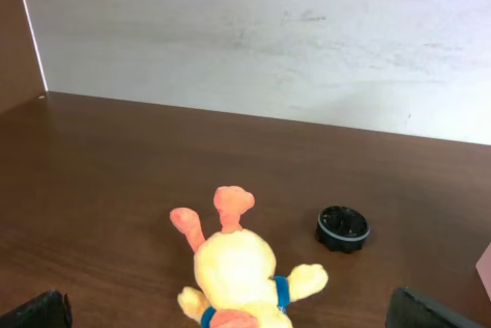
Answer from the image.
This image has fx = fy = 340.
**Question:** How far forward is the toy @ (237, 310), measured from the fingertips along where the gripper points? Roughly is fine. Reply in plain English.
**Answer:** Measured along the approach axis, the fingertips are short of the toy @ (237, 310) by 10cm.

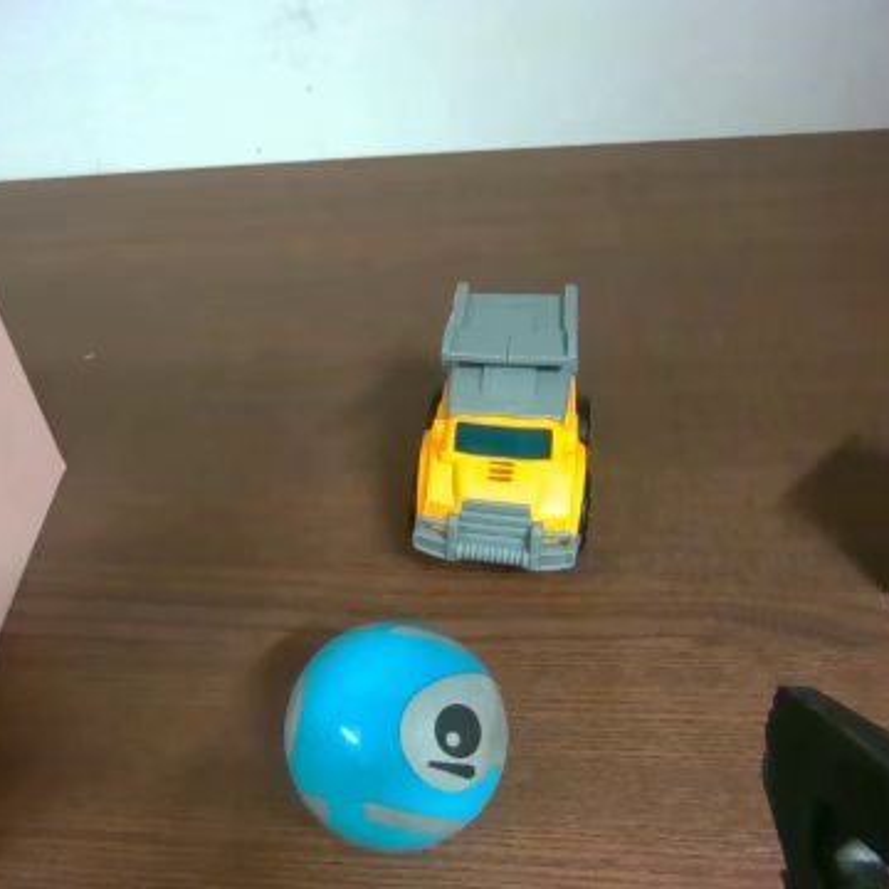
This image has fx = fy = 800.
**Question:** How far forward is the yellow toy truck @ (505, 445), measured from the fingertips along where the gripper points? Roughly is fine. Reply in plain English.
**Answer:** Measured along the approach axis, the fingertips are short of the yellow toy truck @ (505, 445) by 18cm.

